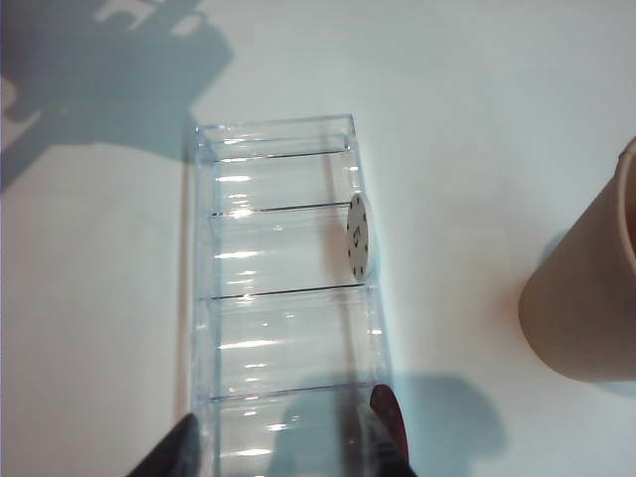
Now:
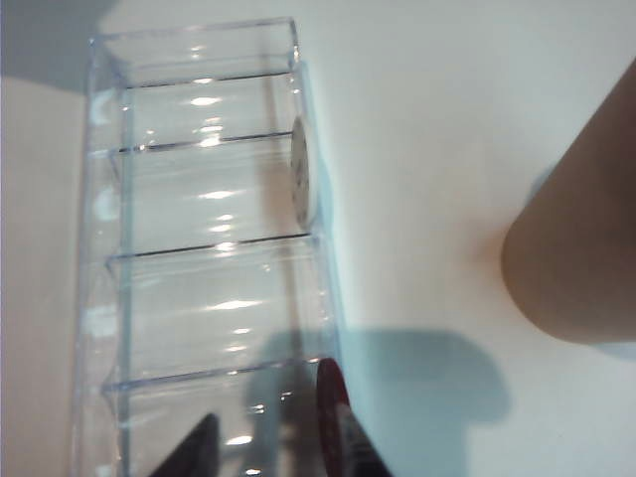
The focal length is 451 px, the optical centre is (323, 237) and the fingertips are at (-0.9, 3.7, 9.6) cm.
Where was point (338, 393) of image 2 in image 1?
[392, 409]
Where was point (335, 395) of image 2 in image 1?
[390, 411]
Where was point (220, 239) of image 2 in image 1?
[290, 287]
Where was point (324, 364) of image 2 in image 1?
[379, 388]
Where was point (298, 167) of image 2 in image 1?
[356, 231]
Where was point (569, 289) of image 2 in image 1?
[573, 338]
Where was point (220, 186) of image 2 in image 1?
[288, 242]
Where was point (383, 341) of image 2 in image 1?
[418, 382]
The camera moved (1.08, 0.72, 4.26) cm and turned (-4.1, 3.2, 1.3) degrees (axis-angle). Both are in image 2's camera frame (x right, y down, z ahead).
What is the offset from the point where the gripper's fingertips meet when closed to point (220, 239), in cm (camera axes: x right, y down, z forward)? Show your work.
Same point in image 1: (290, 287)
Lens distortion: small
With the camera's turn undone = (290, 287) rotated by (4.1, -3.2, -1.3) degrees = (266, 256)
Shift in x = 266 - 220 = 46 px
Pixels from centre = 266 - 323 = -57 px
Depth = (focal length * move right - pixels from centre * move ahead) / shift = (451 * 1.08 - (-57) * 4.26) / 46 = (487.08 - (-242.82)) / 46 = 729.9 / 46 = 15.9 cm
Right of the camera = (x - centre x) * depth / focal length = (220 - 323) * 15.9 / 451 = -3.6 cm
Down from the camera = (y - centre y) * depth / focal length = (239 - 237) * 15.9 / 451 = 0.1 cm
From the fingertips = (right, down, depth) - fingertips = (-3.6, 0.1, 15.9) - (-0.9, 3.7, 9.6) = (-2.7, -3.6, 6.3) cm
Would the fingertips close on that exact spot? no
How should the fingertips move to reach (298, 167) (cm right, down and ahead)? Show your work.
Same point in image 1: (356, 231)
Lens distortion: small
With the camera's turn undone = (356, 231) rotated by (4.1, -3.2, -1.3) degrees = (330, 198)
Shift in x = 330 - 298 = 32 px
Pixels from centre = 330 - 323 = 7 px
Depth = (focal length * move right - pixels from centre * move ahead) / shift = (451 * 1.08 - 7 * 4.26) / 32 = (487.08 - 29.82) / 32 = 457.26 / 32 = 14.3 cm
Right of the camera = (x - centre x) * depth / focal length = (298 - 323) * 14.3 / 451 = -0.8 cm
Down from the camera = (y - centre y) * depth / focal length = (167 - 237) * 14.3 / 451 = -2.2 cm
From the fingertips = (right, down, depth) - fingertips = (-0.8, -2.2, 14.3) - (-0.9, 3.7, 9.6) = (0.1, -5.9, 4.7) cm
Would the fingertips close on that exact spot? no
